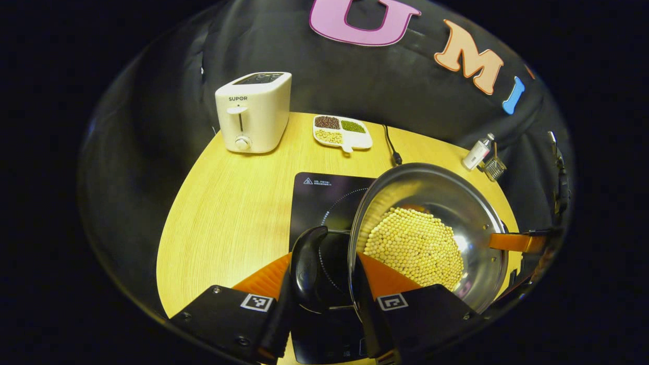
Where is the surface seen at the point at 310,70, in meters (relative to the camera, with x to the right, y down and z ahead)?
(-0.038, -0.356, 0.367)

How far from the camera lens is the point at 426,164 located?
197mm

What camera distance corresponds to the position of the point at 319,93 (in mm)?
433

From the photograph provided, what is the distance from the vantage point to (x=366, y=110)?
48.7 centimetres

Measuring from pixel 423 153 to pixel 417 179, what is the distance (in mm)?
337

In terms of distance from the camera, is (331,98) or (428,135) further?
(428,135)

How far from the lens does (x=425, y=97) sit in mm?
410

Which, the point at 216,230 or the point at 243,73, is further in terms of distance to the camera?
the point at 243,73

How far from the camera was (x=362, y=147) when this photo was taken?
1.290 feet

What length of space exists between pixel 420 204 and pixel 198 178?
0.399 m

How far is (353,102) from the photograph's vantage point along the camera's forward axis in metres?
0.461

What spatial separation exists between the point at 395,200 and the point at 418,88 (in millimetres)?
456

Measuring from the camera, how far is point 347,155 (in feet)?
1.254

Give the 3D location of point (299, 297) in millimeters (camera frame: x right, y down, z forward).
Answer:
(-16, 85, 83)

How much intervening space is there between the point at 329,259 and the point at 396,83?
533mm

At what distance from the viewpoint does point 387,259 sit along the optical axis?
169 mm

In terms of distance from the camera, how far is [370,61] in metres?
0.329

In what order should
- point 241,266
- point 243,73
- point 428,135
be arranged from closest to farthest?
point 241,266
point 243,73
point 428,135

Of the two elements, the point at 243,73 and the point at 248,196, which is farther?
the point at 243,73

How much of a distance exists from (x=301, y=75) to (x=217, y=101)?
276 mm

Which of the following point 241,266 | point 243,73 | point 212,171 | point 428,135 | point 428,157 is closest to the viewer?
point 241,266

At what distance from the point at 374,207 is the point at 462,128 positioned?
0.690m

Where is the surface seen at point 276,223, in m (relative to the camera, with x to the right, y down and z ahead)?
(-0.074, 0.072, 0.241)
